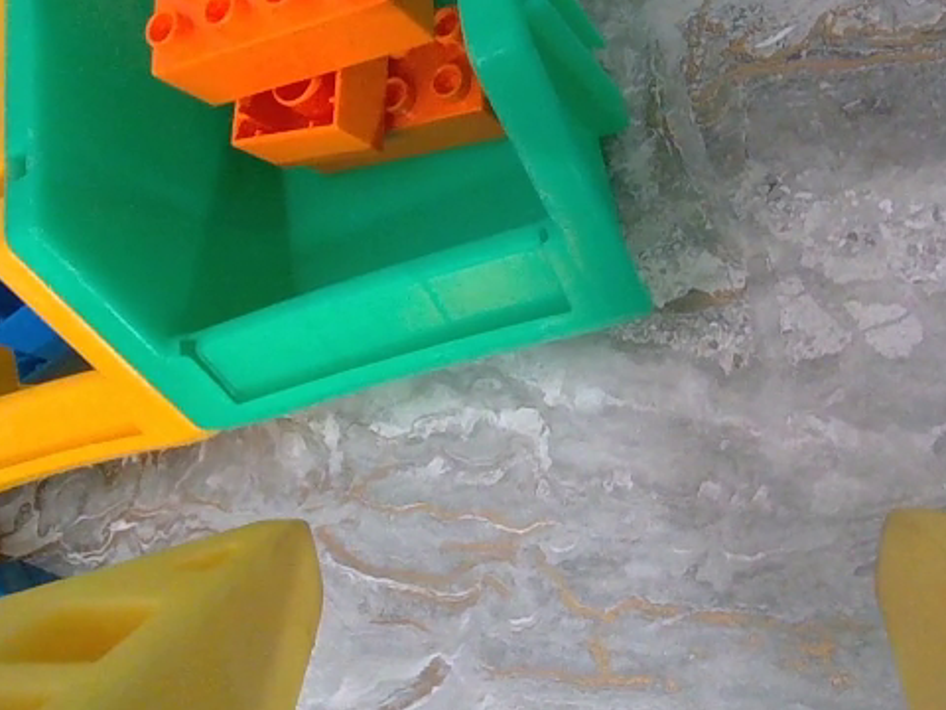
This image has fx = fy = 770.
TCP lateral offset to the green bin @ (353, 300)	5.2 centimeters left.
viewer distance to the green bin @ (353, 300)	16.8 centimeters.
